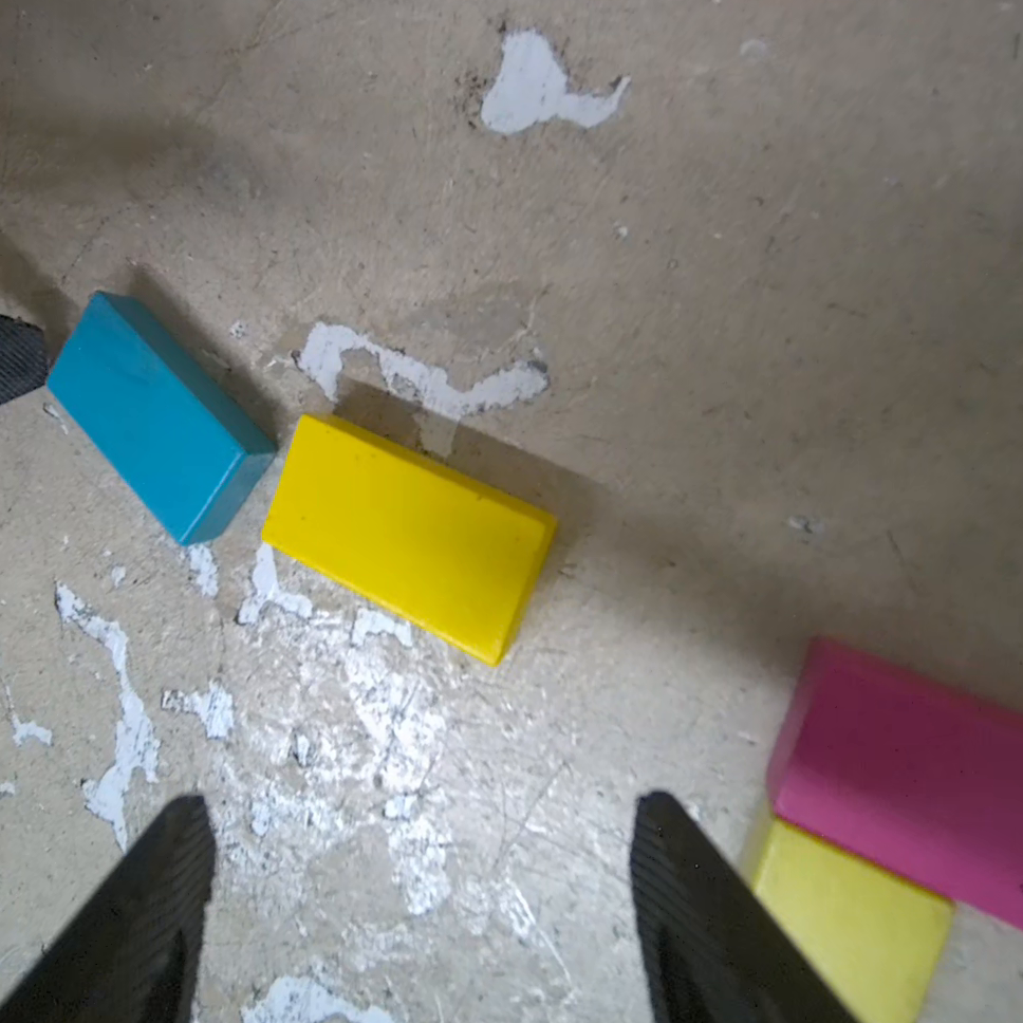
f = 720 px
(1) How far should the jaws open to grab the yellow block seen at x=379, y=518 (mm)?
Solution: 31 mm
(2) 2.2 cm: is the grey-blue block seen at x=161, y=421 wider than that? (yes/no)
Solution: yes
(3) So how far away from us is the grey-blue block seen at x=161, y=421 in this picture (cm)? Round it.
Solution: 18 cm
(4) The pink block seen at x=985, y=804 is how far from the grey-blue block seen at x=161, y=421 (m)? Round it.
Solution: 0.18 m
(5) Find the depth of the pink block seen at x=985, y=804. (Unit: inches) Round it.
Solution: 5 in
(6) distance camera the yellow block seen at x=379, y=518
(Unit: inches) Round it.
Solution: 6 in
